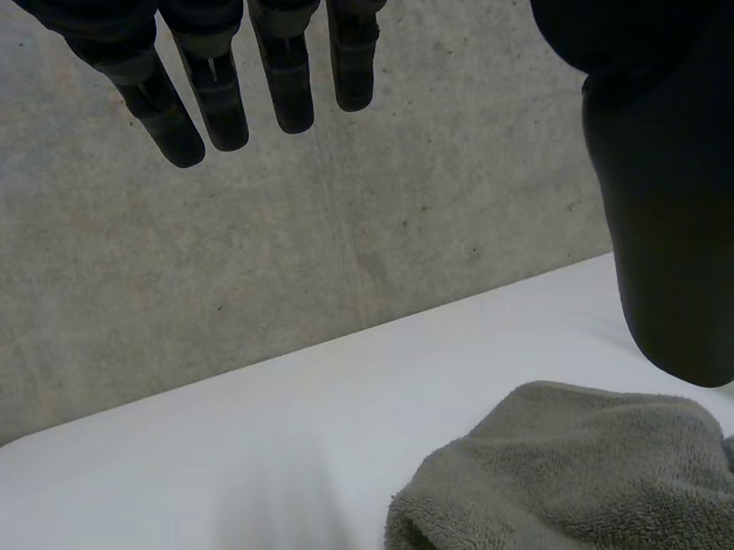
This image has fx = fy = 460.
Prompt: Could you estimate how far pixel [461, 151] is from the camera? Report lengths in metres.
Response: It's roughly 0.730 m from the lens.

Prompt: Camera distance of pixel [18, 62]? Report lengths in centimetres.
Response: 54.5 cm, roughly.

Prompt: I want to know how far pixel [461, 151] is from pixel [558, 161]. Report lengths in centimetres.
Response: They're about 18.6 cm apart.

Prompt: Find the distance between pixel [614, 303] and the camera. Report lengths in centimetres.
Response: 67.5 cm, roughly.

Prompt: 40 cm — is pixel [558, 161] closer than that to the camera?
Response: no

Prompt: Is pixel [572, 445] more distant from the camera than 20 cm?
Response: yes

